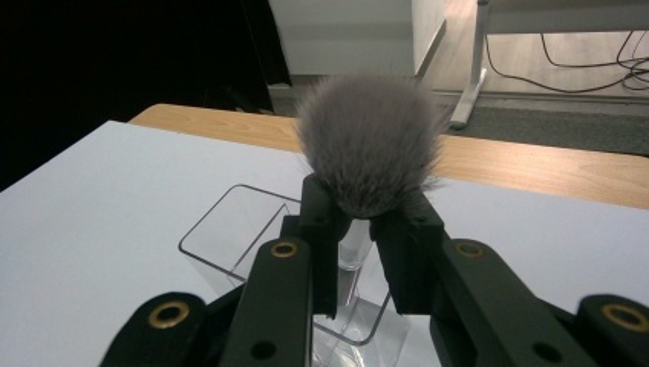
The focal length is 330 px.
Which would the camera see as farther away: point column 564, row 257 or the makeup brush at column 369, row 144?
point column 564, row 257
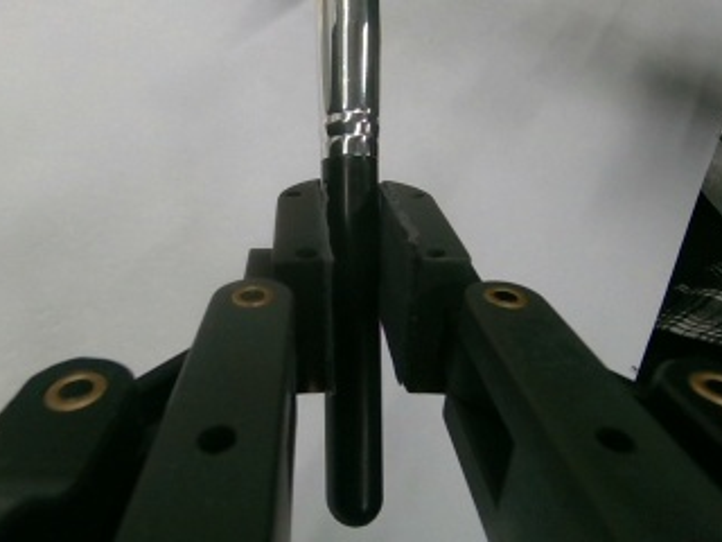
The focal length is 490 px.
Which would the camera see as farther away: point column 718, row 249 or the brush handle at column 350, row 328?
point column 718, row 249
